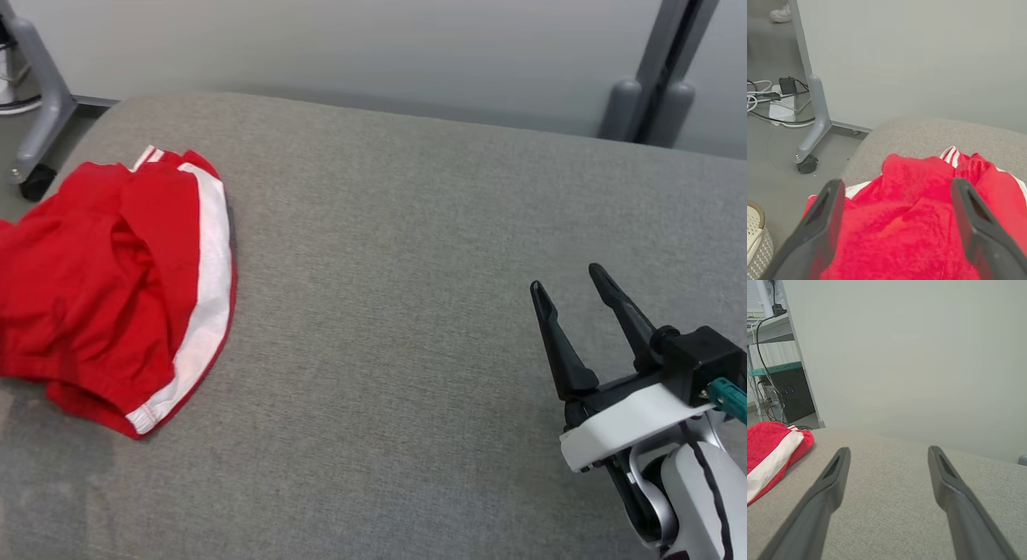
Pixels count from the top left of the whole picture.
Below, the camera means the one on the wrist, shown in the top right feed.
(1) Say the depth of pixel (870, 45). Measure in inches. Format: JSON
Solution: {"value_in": 27.6}
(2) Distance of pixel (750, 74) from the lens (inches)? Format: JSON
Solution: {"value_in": 49.8}
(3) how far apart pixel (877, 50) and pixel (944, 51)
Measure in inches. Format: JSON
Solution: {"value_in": 6.6}
